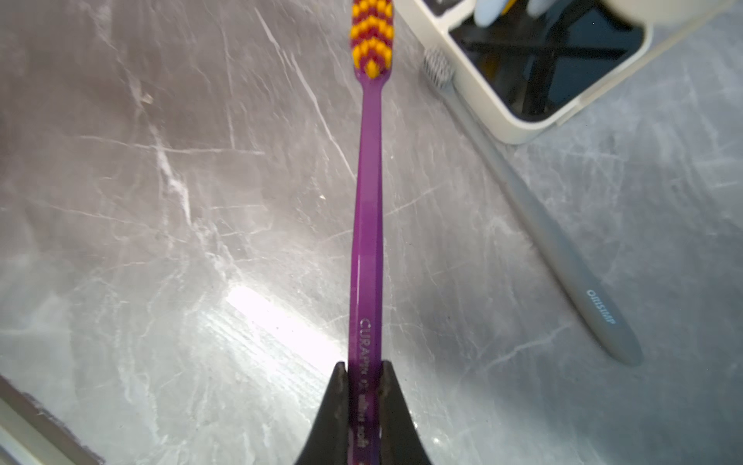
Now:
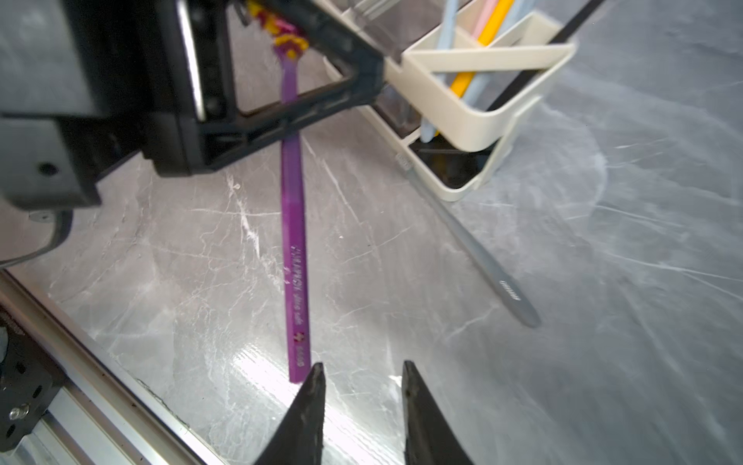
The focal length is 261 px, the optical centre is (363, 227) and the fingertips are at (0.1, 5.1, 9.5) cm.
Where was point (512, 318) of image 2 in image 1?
[592, 345]
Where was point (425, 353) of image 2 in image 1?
[449, 387]
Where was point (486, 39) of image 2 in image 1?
out of view
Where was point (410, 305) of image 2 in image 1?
[430, 314]
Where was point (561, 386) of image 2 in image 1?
[654, 449]
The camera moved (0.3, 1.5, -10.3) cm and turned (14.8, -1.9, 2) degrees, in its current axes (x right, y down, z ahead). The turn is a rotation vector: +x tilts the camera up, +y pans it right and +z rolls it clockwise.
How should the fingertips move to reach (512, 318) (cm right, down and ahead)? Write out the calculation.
Match in image 1: (592, 345)
Lens distortion: small
Without the rotation = (592, 345) rotated by (-14.8, 1.9, -2) degrees = (656, 435)
Shift in x = 656 - 512 = 144 px
Pixels from centre = 656 - 363 = 293 px
Depth = (focal length * move right - pixels from centre * move ahead) / shift = (261 * 0.3 - 293 * (-10.3)) / 144 = (78.3 - (-3017.9)) / 144 = 3096.2 / 144 = 21.5 cm
Right of the camera ≈ 12.3 cm
Down from the camera ≈ 7.1 cm
Offset = (right, down, depth) - fingertips = (12.3, 7.1, 21.5) - (0.1, 5.1, 9.5) = (12.2, 2.0, 12.0) cm
Between the fingers? no
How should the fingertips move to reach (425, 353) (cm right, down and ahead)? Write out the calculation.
Match in image 1: (449, 387)
Lens distortion: small
Without the rotation = (449, 387) rotated by (-14.8, 1.9, -2) degrees = (489, 499)
Shift in y = 499 - 353 = 146 px
Pixels from centre = 499 - 227 = 272 px
Depth = (focal length * move down - pixels from centre * move ahead) / shift = (261 * 1.5 - 272 * (-10.3)) / 146 = (391.5 - (-2801.6)) / 146 = 3193.1 / 146 = 21.9 cm
Right of the camera ≈ 5.2 cm
Down from the camera ≈ 9.9 cm
Offset = (right, down, depth) - fingertips = (5.2, 9.9, 21.9) - (0.1, 5.1, 9.5) = (5.1, 4.8, 12.4) cm
Between the fingers? no
